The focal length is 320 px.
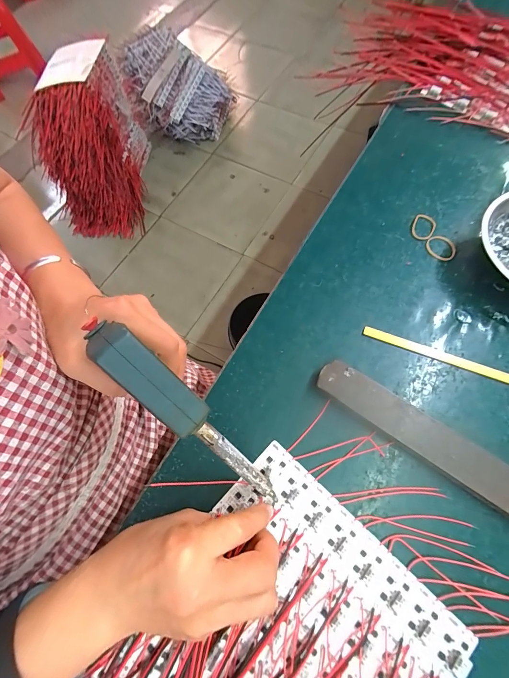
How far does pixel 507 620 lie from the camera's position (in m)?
0.235

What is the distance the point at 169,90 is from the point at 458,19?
134.4 centimetres

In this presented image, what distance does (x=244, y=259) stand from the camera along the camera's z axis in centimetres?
122.1

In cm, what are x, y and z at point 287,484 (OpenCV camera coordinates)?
(2.8, 12.6, 27.4)

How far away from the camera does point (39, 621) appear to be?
7.81 inches

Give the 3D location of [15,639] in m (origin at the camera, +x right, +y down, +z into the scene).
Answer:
(-0.147, 0.186, 0.195)

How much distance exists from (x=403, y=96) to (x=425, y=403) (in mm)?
411

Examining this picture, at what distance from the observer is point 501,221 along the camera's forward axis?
1.089ft

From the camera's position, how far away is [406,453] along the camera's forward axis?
27.7 centimetres

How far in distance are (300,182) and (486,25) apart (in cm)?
93.8

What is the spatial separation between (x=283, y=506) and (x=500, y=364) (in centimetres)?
24.3

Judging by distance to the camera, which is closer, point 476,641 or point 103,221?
point 476,641

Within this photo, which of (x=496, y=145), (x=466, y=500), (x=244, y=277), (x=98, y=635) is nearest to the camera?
(x=98, y=635)

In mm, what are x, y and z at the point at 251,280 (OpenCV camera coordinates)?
(-12, -216, 1172)

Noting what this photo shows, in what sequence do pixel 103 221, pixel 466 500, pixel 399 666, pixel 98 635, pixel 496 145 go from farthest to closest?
pixel 103 221 → pixel 496 145 → pixel 466 500 → pixel 399 666 → pixel 98 635

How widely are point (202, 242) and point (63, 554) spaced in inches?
45.18

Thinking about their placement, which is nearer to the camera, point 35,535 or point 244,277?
point 35,535

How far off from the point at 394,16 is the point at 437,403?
634 millimetres

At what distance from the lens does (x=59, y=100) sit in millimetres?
1129

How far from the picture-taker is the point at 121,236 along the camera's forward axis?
4.332 ft

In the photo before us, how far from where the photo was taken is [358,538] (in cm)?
25.7

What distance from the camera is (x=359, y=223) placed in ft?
1.202

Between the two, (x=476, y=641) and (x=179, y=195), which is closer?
(x=476, y=641)
